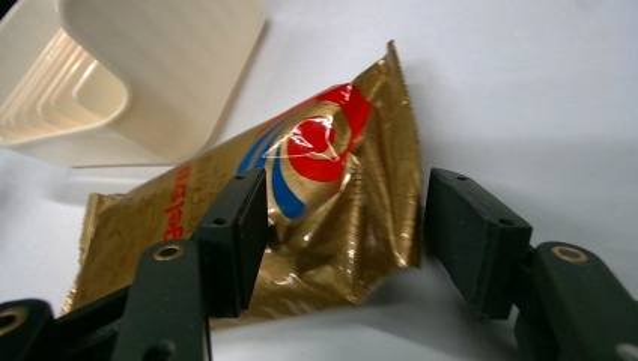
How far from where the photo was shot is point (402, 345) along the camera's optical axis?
0.335 feet

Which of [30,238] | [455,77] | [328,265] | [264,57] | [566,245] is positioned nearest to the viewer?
[566,245]

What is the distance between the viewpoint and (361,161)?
93mm

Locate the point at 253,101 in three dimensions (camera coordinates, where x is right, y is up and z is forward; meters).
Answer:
(-0.038, 0.048, 0.195)

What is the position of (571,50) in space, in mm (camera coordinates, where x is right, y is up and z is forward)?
(90, 47, 115)

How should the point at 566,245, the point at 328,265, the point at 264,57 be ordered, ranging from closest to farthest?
the point at 566,245, the point at 328,265, the point at 264,57

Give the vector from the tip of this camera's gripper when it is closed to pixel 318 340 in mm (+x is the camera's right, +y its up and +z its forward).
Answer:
(-9, -48, 3)

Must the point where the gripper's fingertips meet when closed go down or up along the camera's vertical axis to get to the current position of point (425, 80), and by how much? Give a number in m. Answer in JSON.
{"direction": "up", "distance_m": 0.052}

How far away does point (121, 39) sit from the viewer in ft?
0.46

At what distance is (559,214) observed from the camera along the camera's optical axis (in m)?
0.10

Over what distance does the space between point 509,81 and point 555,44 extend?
0.02 meters

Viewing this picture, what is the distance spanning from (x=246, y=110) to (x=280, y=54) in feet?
0.14

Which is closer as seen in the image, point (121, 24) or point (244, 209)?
point (244, 209)

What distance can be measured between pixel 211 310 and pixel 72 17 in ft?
0.41

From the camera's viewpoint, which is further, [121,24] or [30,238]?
[30,238]

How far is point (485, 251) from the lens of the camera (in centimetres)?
7.1

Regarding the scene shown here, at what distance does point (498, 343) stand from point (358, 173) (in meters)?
0.06

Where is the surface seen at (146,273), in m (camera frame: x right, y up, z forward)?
(-0.033, -0.018, 0.062)

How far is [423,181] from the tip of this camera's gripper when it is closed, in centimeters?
3.0

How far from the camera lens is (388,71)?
111 mm

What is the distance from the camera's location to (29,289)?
23.2cm

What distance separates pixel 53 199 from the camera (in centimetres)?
28.3

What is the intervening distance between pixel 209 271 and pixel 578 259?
7.6 cm

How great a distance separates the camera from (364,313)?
112 mm

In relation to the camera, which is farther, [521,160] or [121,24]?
[121,24]

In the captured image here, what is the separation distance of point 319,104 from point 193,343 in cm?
8.1

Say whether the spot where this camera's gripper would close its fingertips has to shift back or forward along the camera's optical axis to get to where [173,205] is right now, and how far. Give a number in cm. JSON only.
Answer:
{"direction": "forward", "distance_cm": 2.1}
